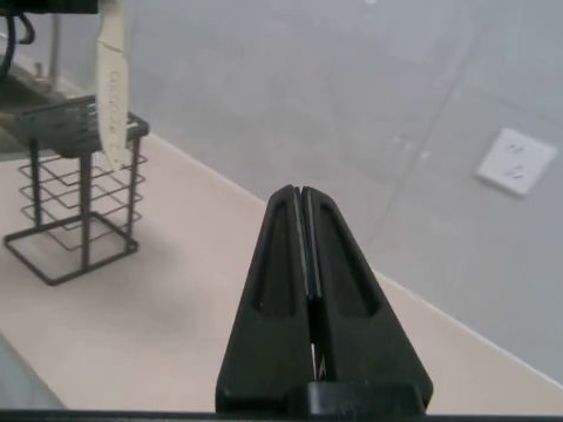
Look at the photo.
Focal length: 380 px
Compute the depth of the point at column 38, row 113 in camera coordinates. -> approx. 46.3 centimetres
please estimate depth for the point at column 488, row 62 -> approx. 61.8 centimetres
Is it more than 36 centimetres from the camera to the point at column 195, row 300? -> yep
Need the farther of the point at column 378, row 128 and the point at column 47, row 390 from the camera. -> the point at column 378, row 128
